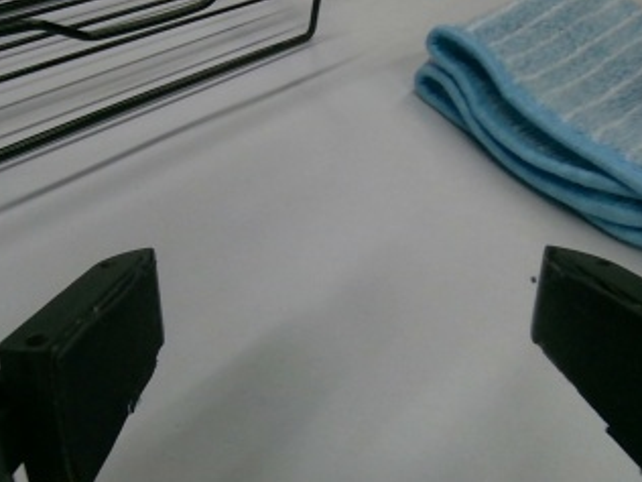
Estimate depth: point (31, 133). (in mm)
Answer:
About 186mm.
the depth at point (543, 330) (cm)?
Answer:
About 9.1cm from the camera.
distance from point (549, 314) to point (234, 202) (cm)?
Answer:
Somewhere around 12.4cm.
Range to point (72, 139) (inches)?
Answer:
Close to 7.4in.
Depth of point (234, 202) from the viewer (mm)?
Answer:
It's roughly 178mm from the lens.
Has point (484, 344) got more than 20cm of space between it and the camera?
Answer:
No
